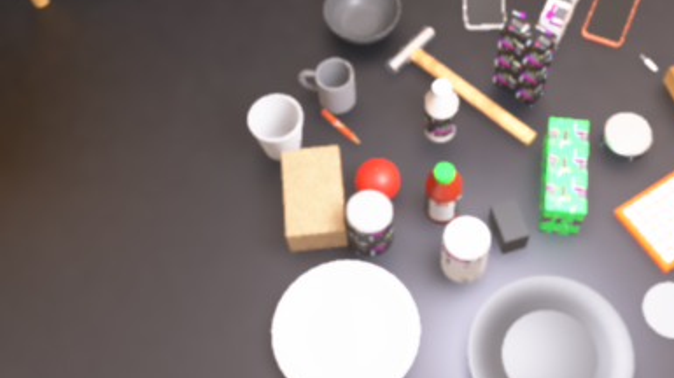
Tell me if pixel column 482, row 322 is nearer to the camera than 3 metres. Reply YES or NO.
YES

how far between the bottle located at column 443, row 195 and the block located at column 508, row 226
Close to 0.12 metres.

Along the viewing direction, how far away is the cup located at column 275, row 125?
Roughly 1.56 metres.

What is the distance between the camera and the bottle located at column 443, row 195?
Its depth is about 1.38 metres.

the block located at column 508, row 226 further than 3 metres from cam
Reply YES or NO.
NO

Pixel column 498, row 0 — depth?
Close to 1.66 metres.

